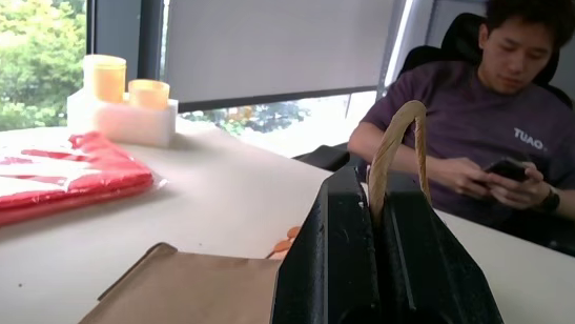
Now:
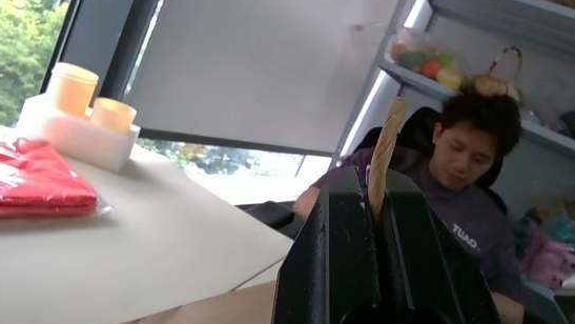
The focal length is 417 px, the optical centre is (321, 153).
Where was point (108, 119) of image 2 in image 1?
[145, 99]
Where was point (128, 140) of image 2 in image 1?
[169, 115]
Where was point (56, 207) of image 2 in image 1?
[117, 189]
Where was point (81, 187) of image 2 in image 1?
[135, 167]
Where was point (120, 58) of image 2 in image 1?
[146, 39]
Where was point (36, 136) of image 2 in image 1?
[87, 129]
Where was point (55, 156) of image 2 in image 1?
[106, 144]
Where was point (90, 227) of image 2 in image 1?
[152, 201]
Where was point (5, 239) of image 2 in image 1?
[80, 225]
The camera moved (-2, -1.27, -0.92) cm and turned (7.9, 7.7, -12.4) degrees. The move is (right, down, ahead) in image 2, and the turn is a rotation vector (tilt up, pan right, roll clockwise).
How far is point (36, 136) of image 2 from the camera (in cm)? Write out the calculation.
In image 1: (87, 129)
Lens distortion: too large to triangulate
Depth by eye ~ 56.1 cm
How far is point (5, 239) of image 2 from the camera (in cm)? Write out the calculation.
In image 1: (80, 225)
Lens distortion: too large to triangulate
Depth by eye ~ 36.8 cm
